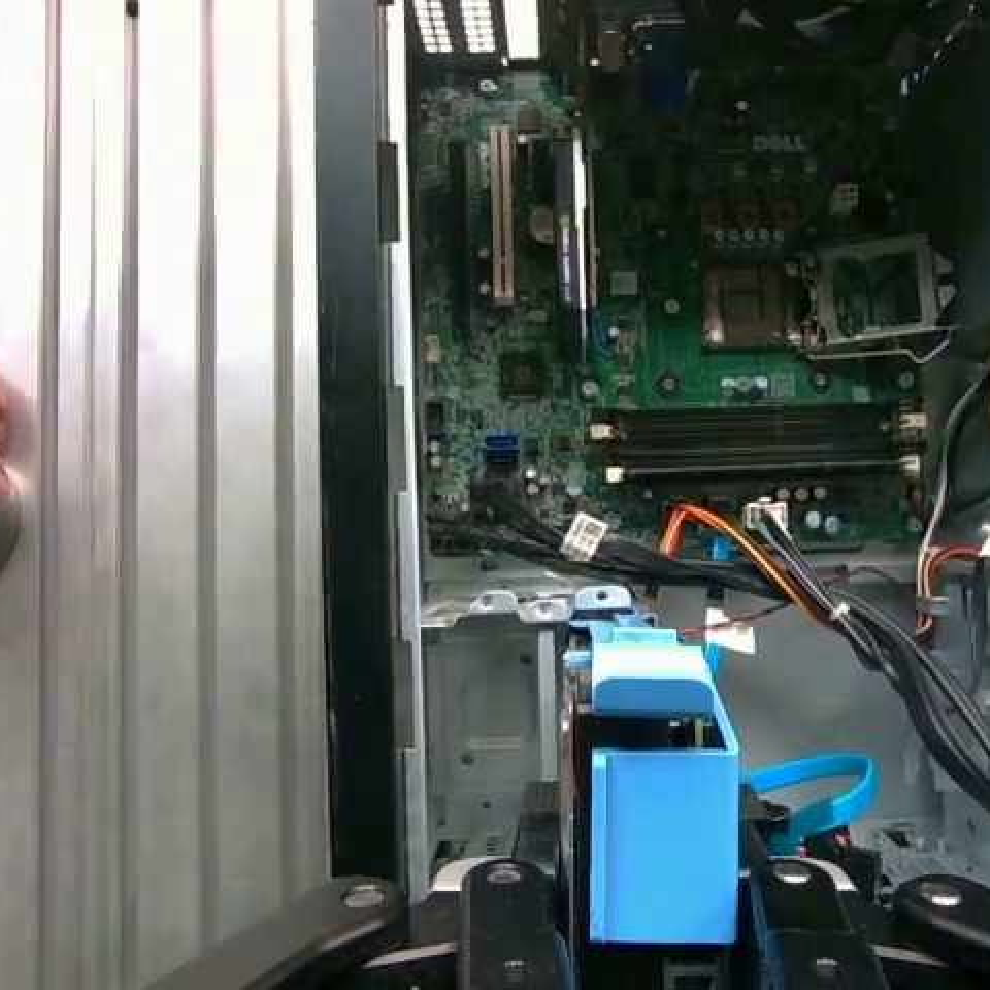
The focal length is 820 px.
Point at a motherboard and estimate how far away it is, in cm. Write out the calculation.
Pixel: (679, 287)
Edge pixels: (657, 532), (687, 73)
Span in pixels = sqrt((687 - 657)^2 + (532 - 73)^2) = 460 px
Actual span: about 23.1 cm
Distance = focal length * actual span / span in pixels = 820 * 23.1 / 460 = 41.2 cm
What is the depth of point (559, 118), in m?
0.41
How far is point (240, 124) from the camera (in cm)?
42.8
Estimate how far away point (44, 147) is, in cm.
42.6
